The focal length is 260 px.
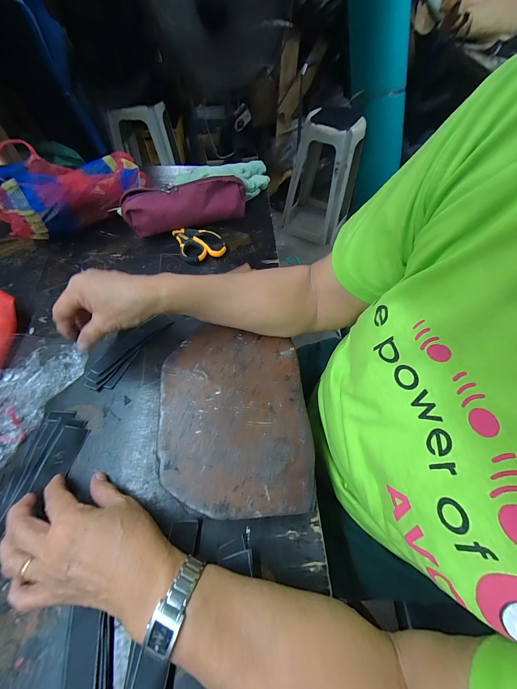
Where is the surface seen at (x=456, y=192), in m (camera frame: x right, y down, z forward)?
(0.129, -0.100, 0.171)

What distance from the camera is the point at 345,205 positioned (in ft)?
5.014

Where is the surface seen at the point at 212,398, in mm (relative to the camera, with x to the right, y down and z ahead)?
(-57, 66, 319)

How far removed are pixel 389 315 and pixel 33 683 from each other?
0.419 meters

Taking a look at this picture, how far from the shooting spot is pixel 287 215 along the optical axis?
1.617 meters

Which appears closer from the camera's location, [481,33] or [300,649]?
[300,649]

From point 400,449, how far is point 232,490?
0.165 meters

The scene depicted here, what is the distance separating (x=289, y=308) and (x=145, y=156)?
2.185m

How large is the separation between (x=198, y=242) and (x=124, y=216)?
0.437 feet

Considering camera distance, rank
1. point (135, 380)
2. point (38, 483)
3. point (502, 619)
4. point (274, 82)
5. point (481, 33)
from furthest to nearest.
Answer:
point (274, 82)
point (481, 33)
point (135, 380)
point (38, 483)
point (502, 619)

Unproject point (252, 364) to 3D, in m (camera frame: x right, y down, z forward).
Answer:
(-0.008, 0.026, 0.344)

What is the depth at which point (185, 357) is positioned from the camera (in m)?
0.346

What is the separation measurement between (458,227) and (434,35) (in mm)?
1745

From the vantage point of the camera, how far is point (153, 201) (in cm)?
44.6

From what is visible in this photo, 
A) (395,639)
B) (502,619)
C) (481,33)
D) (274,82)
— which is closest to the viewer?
(502,619)

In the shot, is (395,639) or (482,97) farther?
(395,639)

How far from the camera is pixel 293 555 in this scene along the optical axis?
257 mm

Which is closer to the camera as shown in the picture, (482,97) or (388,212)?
(482,97)

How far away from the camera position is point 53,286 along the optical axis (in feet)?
1.408

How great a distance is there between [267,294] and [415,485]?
231 millimetres

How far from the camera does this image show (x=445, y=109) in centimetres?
134.3

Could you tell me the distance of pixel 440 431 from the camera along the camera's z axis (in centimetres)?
19.7

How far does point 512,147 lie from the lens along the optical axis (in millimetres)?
147
